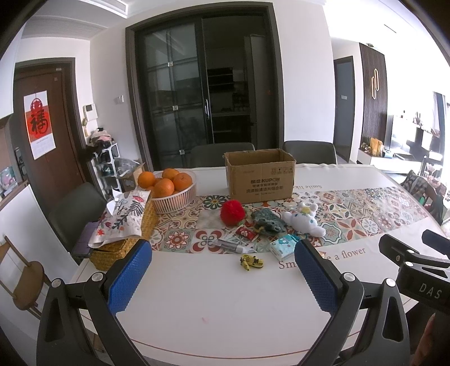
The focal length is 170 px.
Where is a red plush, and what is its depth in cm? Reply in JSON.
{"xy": [232, 211], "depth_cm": 50.0}
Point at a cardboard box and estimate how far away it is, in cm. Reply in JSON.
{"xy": [258, 176], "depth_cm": 55.8}
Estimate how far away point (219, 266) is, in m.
0.40
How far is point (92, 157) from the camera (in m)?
1.52
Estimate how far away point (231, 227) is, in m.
0.52
